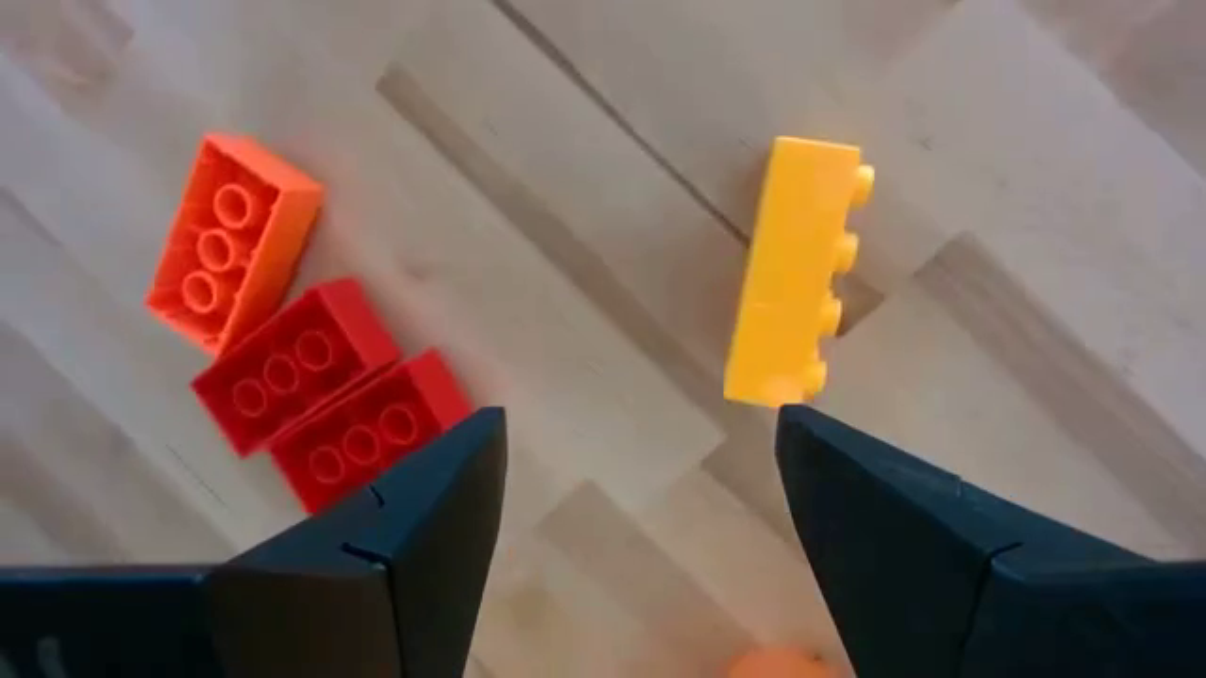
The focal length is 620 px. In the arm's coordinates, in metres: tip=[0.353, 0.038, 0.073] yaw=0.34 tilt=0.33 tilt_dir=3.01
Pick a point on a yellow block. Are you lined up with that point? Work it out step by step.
Yellow block: at (801, 274)
Where the gripper would land: (713, 343)
Offset right in the image ≈ 0.024 m
Offset up in the image ≈ 0.025 m
Image right, in the arm's axes = (cos(yaw), sin(yaw)) = (cos(0.34), sin(0.34)) = (0.943, 0.333)
Image up, in the arm's axes = (-sin(yaw), cos(yaw)) = (-0.333, 0.943)
Move = offset right × image right + offset up × image up = 0.024 × (0.943, 0.333) + 0.025 × (-0.333, 0.943) = (0.014, 0.032) m
New position = tip + move = (0.353, 0.038) + (0.014, 0.032) = (0.367, 0.070) m
Distance to move = √(0.014² + 0.032²) = 0.035 m
Lined up (within 0.02 m)? 0.035 ≥ 0.02, so no
